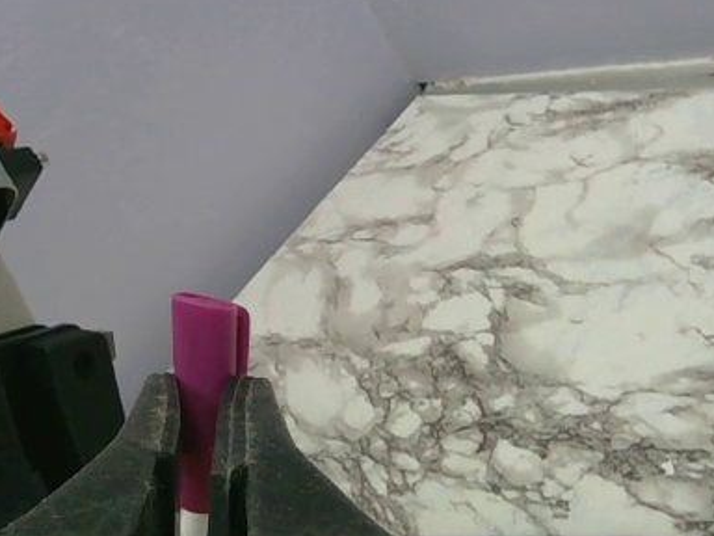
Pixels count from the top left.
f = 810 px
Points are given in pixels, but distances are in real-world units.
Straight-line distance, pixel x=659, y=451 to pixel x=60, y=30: 57.4 cm.
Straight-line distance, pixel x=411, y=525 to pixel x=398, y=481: 3.6 cm.
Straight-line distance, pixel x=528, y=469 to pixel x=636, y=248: 17.7 cm.
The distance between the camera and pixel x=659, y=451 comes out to 44.4 cm.
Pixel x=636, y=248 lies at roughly 56.1 cm from the camera.
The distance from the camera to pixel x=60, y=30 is 68.9 cm.
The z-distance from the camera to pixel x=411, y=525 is 48.7 cm.
